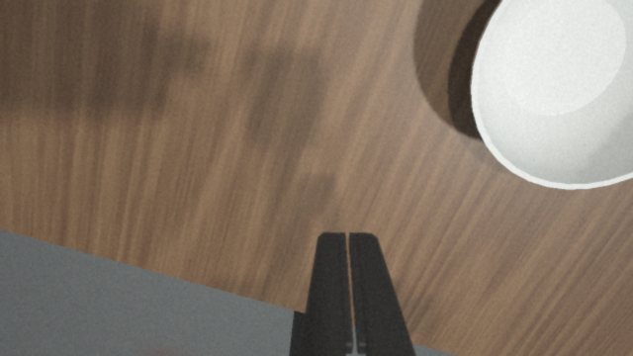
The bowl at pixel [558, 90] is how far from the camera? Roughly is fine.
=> 24 centimetres, roughly.
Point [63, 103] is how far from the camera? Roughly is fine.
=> 26 centimetres, roughly.
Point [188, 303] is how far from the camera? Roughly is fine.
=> 141 centimetres, roughly.
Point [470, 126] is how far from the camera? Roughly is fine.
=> 25 centimetres, roughly.
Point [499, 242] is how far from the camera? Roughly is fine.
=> 29 centimetres, roughly.
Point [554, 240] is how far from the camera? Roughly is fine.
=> 29 centimetres, roughly.
